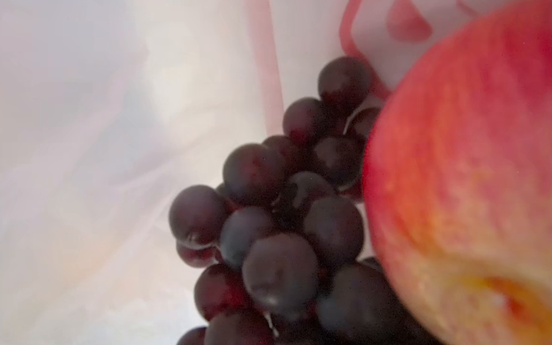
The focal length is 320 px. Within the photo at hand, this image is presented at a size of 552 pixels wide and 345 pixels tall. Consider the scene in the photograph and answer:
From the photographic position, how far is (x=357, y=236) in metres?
0.09

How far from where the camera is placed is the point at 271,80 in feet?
0.56

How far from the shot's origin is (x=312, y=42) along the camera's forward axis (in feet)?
0.45

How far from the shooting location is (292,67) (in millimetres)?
153
